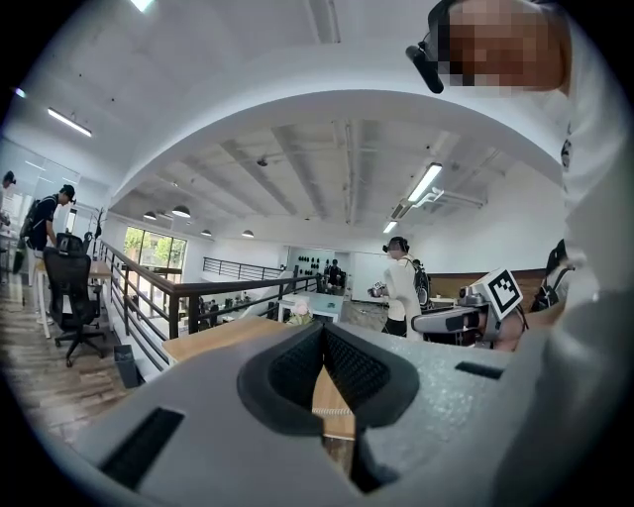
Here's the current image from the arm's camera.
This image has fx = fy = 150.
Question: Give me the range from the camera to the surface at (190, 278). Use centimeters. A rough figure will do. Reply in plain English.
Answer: Seen from the camera, the surface at (190, 278) lies at a depth of 586cm.

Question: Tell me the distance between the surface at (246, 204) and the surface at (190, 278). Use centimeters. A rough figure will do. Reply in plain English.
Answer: Taking depth into account, the surface at (246, 204) and the surface at (190, 278) are 462cm apart.

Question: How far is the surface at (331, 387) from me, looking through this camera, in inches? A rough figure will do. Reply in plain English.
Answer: From the viewpoint of this photo, the surface at (331, 387) is 20in away.

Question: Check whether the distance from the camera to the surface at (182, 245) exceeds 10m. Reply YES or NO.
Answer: NO

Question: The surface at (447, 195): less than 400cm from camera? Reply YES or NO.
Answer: YES

